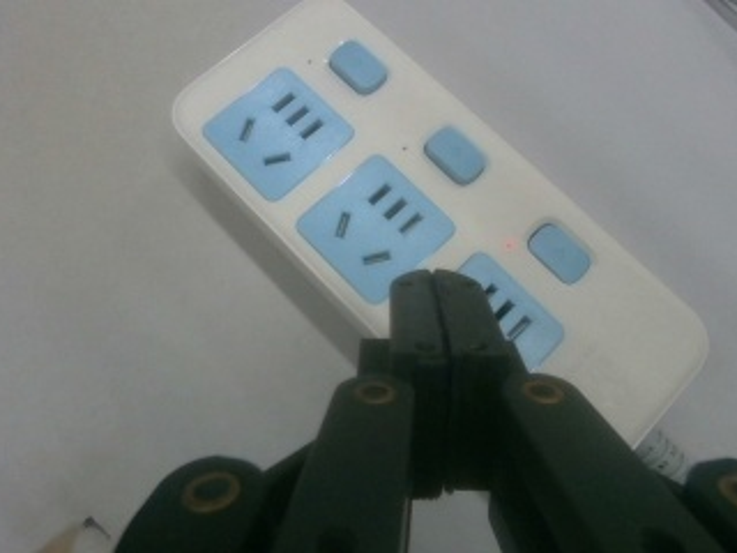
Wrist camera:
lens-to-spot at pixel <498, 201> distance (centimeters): 14.6
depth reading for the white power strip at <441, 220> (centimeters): 14.4
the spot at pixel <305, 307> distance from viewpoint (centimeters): 16.8
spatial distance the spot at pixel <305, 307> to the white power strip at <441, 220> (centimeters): 5.5
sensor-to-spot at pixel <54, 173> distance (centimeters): 17.9
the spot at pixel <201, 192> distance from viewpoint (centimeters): 17.8
